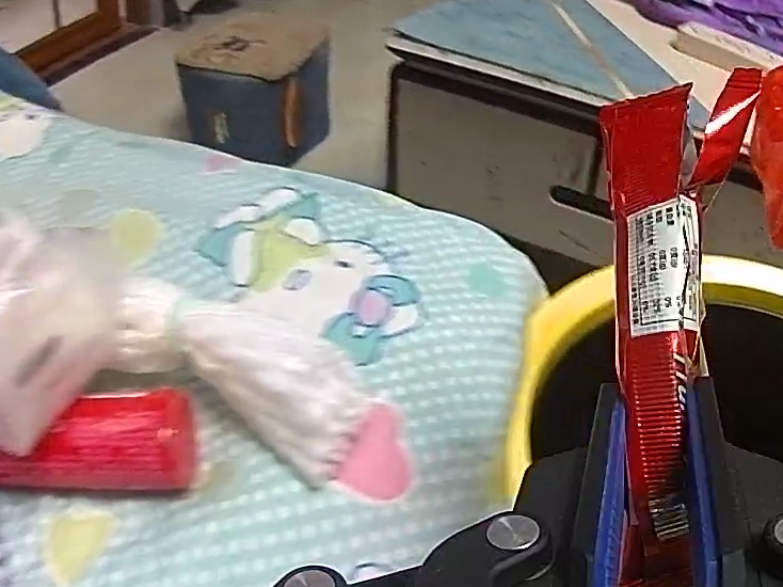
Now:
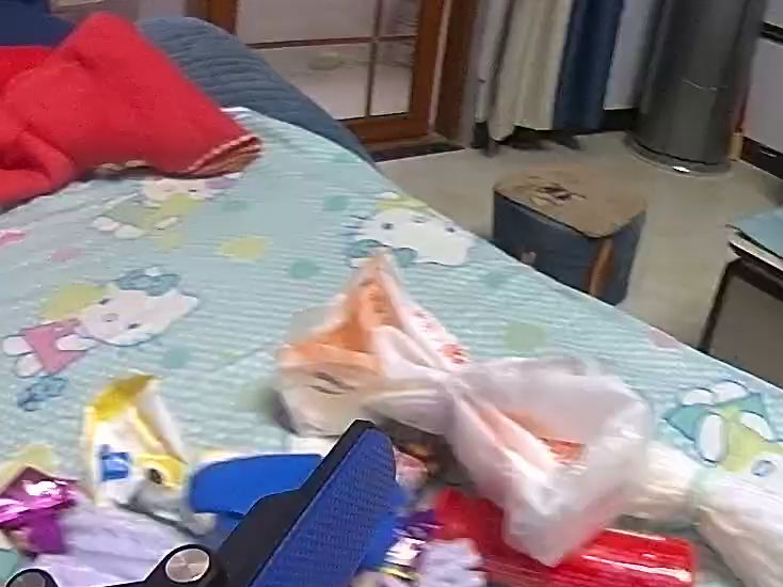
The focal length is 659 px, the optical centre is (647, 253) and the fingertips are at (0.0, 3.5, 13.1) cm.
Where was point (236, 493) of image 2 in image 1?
out of view
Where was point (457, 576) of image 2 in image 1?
out of view
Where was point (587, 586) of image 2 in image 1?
[77, 468]
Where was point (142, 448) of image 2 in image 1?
out of view
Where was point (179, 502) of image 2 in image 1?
out of view
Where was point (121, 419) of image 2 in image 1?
out of view
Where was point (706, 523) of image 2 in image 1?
[194, 364]
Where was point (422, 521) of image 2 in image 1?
out of view
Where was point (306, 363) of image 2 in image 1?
out of view
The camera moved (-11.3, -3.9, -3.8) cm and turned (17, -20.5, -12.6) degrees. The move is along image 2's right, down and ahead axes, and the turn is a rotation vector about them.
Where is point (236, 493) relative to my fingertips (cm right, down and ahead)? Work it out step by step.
In image 1: out of view, so can't triangulate
Estimated depth ~ 14.6 cm
Right of the camera ~ -11.3 cm
Down from the camera ~ 6.6 cm
From the fingertips = (right, down, depth) - fingertips = (-11.3, 6.6, 14.6) - (0.0, 3.5, 13.1) = (-11.3, 3.1, 1.5) cm
Would the fingertips close on that exact spot? no
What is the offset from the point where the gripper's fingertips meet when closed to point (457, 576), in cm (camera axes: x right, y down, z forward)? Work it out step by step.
In image 1: out of view, so can't triangulate
Estimated depth ~ 18.3 cm
Right of the camera ~ -6.0 cm
Down from the camera ~ 10.2 cm
From the fingertips = (right, down, depth) - fingertips = (-6.0, 10.2, 18.3) - (0.0, 3.5, 13.1) = (-6.0, 6.7, 5.2) cm
Would the fingertips close on that exact spot? no
